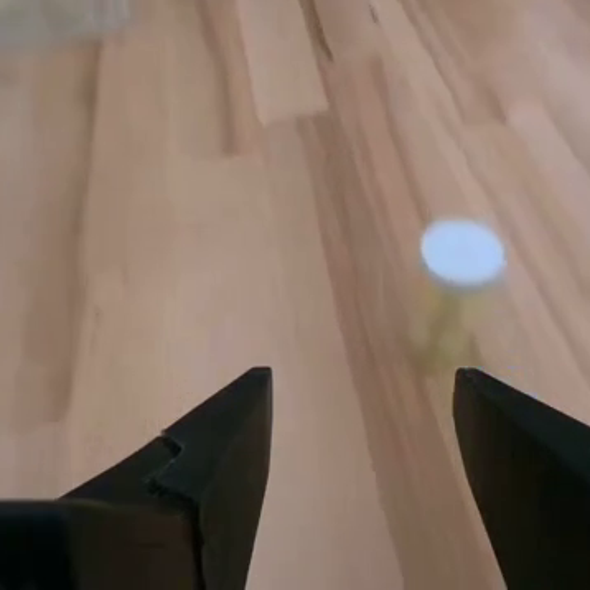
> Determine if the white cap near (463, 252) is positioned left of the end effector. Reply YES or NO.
NO.
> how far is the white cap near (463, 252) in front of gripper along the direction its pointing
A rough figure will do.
The white cap near (463, 252): 6 cm.
